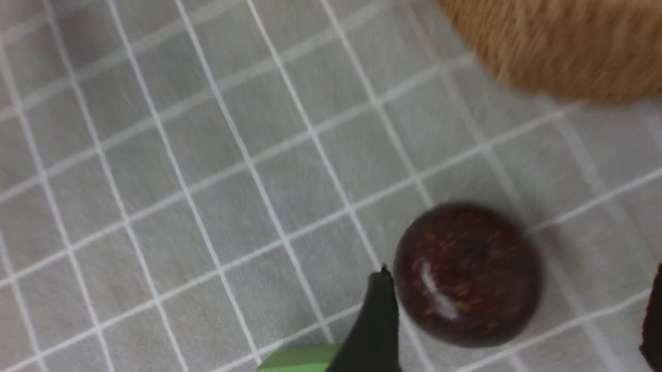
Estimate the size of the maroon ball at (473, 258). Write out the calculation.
Physical size ≈ 6.0 cm
Edges: (441, 339), (493, 211)
Size in pixels = √((493 - 441)² + (339 - 211)²) = 138 px
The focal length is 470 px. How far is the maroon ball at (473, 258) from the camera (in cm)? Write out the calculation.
Distance from the camera = focal length · physical size / size in pixels = 470 · 6.0 / 138 = 20.4 cm
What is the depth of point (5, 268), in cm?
29.3
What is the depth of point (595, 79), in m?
0.22
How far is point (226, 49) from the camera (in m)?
0.29
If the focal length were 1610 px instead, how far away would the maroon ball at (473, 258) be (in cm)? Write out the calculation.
Distance from the camera = focal length · physical size / size in pixels = 1610 · 6.0 / 138 = 70.0 cm
